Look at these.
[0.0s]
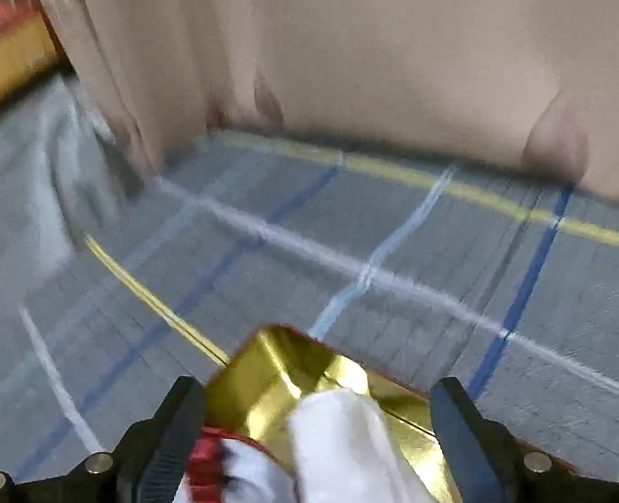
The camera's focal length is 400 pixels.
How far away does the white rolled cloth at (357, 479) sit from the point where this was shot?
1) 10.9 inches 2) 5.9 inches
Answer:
2)
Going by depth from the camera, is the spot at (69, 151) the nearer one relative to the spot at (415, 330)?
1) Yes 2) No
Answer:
2)
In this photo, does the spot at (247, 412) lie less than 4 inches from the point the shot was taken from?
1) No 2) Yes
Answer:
1)
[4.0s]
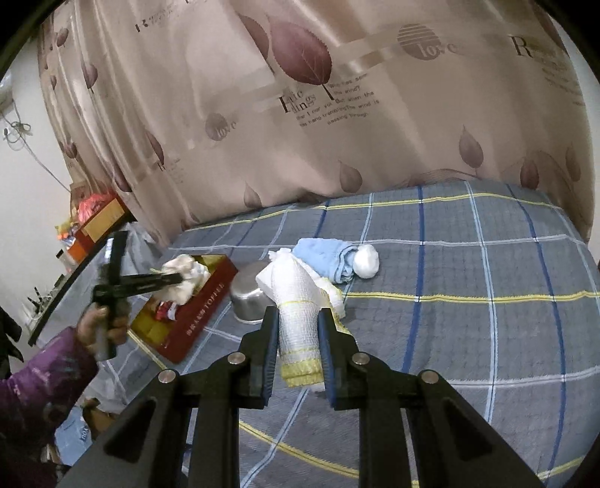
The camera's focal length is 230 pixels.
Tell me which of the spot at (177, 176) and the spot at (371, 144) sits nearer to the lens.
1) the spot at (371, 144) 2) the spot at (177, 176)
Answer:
1)
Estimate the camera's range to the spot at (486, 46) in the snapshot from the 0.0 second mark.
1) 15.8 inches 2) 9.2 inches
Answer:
2)
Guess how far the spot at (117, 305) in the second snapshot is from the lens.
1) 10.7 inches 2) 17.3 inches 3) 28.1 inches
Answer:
1)
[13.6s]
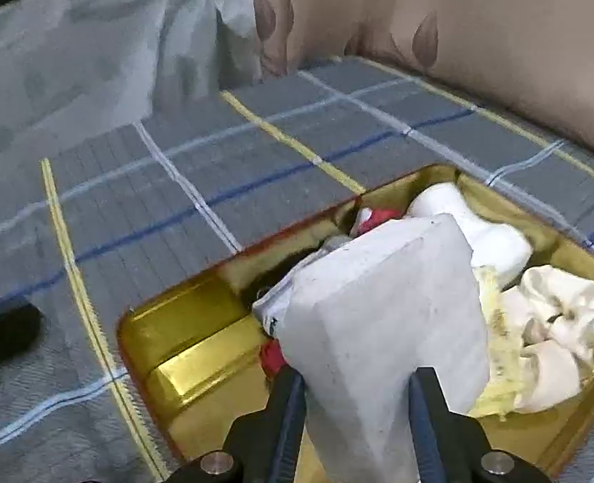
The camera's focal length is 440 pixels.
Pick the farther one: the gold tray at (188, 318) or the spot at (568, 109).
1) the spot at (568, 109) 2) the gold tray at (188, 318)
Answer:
1)
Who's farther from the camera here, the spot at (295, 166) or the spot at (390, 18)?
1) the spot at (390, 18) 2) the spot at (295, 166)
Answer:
1)
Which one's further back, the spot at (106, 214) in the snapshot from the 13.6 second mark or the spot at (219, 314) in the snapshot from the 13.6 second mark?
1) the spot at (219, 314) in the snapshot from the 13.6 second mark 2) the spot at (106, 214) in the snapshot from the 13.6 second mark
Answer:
2)
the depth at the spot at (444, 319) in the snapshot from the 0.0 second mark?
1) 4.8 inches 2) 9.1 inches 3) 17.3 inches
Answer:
2)
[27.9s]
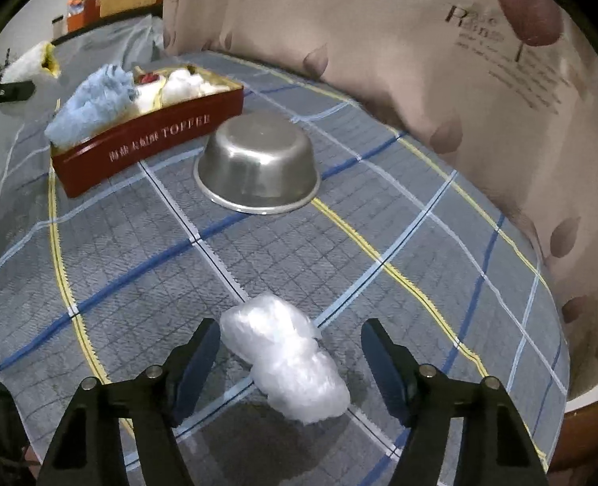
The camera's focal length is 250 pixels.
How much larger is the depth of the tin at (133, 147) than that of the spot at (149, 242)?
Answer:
1.3 inches
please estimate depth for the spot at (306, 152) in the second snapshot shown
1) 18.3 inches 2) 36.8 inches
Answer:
1)
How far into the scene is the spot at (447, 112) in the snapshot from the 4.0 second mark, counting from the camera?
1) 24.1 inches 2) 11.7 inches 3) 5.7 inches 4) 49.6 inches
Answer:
2)
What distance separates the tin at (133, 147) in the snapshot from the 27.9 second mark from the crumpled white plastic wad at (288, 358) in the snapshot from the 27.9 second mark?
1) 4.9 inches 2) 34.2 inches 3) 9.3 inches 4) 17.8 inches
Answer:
3)
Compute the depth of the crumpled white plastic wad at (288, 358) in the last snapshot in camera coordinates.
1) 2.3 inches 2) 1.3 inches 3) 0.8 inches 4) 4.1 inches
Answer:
4)
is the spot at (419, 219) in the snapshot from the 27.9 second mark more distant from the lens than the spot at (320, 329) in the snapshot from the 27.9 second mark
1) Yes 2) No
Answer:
1)
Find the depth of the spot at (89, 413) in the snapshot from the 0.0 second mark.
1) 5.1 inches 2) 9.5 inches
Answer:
2)
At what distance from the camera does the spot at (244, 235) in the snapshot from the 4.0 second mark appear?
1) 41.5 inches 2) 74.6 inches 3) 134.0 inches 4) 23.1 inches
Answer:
4)
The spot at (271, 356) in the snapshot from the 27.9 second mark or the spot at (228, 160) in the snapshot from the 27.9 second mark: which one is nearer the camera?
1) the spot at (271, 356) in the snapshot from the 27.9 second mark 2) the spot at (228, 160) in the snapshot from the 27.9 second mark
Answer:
1)
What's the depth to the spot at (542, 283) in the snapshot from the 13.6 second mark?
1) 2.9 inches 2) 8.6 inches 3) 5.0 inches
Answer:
2)
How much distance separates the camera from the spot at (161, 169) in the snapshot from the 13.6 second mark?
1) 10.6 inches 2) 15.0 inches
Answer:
2)
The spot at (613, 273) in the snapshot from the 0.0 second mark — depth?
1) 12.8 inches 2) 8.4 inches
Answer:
2)
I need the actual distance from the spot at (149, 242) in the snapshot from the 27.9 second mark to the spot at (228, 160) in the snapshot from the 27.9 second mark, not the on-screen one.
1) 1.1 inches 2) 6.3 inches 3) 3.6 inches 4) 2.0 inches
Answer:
3)
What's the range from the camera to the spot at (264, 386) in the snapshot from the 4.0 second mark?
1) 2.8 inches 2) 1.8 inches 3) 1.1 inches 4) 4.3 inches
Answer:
1)
